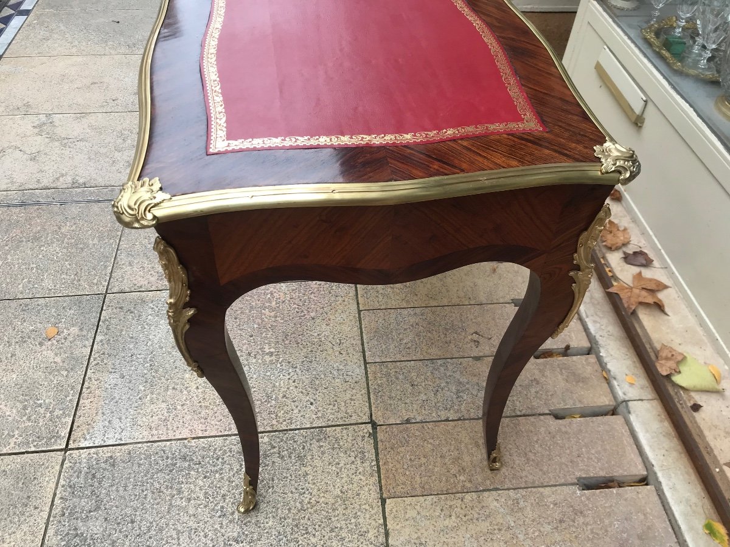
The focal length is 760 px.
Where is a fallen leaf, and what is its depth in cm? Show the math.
Location: (639, 292)
Endpoints: (607, 292), (668, 287)
Apparent size = sqrt((668 - 607)**2 + (292 - 287)**2) = 61 px
Actual size ~ 11.5 cm
Distance from the camera = focal length * actual size / apparent size = 760 * 11.5 / 61 = 143.3 cm
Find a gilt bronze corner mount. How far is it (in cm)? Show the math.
Location: (584, 265)
Endpoints: (555, 338), (606, 203)
Apparent size = sqrt((606 - 555)**2 + (338 - 203)**2) = 144 px
Actual size ~ 17.4 cm
Distance from the camera = focal length * actual size / apparent size = 760 * 17.4 / 144 = 91.8 cm
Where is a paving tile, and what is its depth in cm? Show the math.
Location: (519, 448)
Endpoints: (382, 462), (636, 448)
Apparent size = sqrt((636 - 382)**2 + (462 - 448)**2) = 254 px
Actual size ~ 41.4 cm
Distance from the camera = focal length * actual size / apparent size = 760 * 41.4 / 254 = 123.9 cm
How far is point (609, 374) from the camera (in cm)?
134.5
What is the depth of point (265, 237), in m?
0.836
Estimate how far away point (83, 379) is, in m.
1.306
